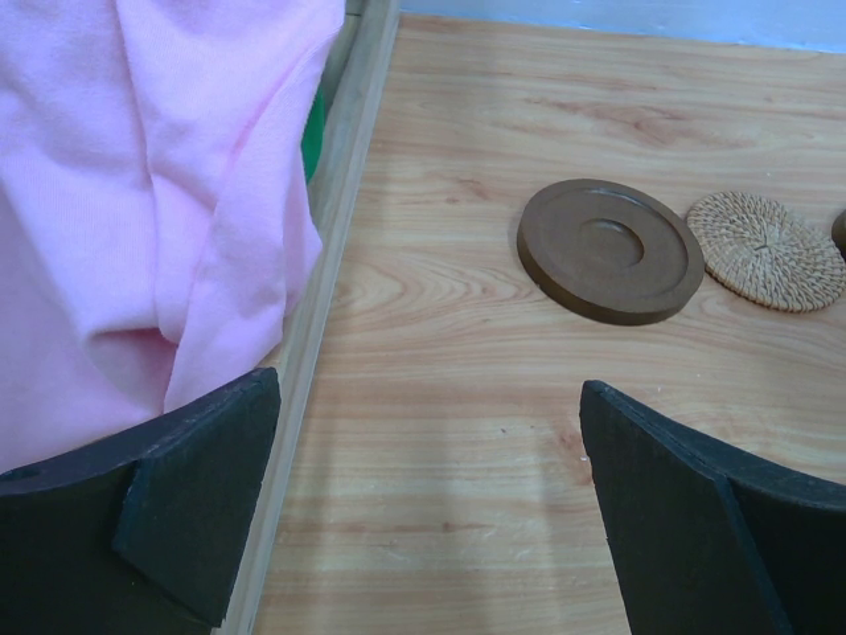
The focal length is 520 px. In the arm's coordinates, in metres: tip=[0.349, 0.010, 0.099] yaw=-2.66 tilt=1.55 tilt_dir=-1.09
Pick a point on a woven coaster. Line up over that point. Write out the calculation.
Woven coaster: at (762, 250)
Going straight down, the gripper lands at: (413, 496)
Gap right in the picture ≈ 0.210 m
Gap up in the picture ≈ 0.160 m
Picture right, in the arm's axes = (cos(yaw), sin(yaw)) = (cos(-2.66), sin(-2.66)) = (-0.886, -0.463)
Picture up, in the arm's axes = (-sin(yaw), cos(yaw)) = (0.463, -0.886)
Move = gap right · picture right + gap up · picture up = 0.210 · (-0.886, -0.463) + 0.160 · (0.463, -0.886) = (-0.112, -0.239) m
New position = tip + move = (0.349, 0.010) + (-0.112, -0.239) = (0.237, -0.229) m
Length of the move = √((-0.112)² + (-0.239)²) = 0.264 m
Lined up before moving (within 0.02 m)? 0.264 ≥ 0.02, so no
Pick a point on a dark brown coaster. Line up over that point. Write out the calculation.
Dark brown coaster: at (610, 252)
Going straight down, the gripper lands at: (413, 496)
Gap right in the picture ≈ 0.109 m
Gap up in the picture ≈ 0.146 m
Picture right, in the arm's axes = (cos(yaw), sin(yaw)) = (cos(-2.66), sin(-2.66)) = (-0.886, -0.463)
Picture up, in the arm's axes = (-sin(yaw), cos(yaw)) = (0.463, -0.886)
Move = gap right · picture right + gap up · picture up = 0.109 · (-0.886, -0.463) + 0.146 · (0.463, -0.886) = (-0.029, -0.180) m
New position = tip + move = (0.349, 0.010) + (-0.029, -0.180) = (0.320, -0.170) m
Length of the move = √((-0.029)² + (-0.180)²) = 0.182 m
Lined up before moving (within 0.02 m)? 0.182 ≥ 0.02, so no
